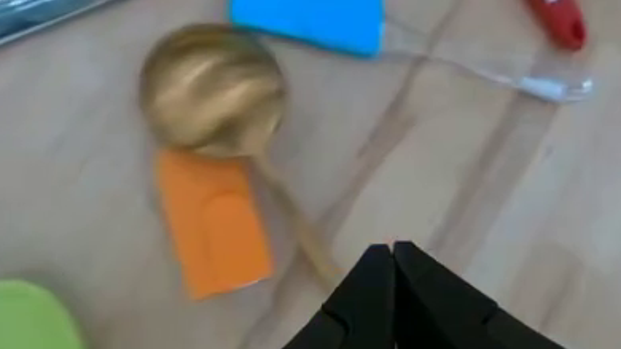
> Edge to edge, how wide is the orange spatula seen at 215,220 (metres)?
Close to 0.033 meters.
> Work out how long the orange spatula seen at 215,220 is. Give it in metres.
Roughly 0.051 meters at its longest.
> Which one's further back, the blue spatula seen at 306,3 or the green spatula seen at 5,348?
The blue spatula is the more distant one.
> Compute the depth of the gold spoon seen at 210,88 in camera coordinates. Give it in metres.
Somewhere near 0.189 meters.
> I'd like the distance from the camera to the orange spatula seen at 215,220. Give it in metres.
Roughly 0.188 meters.
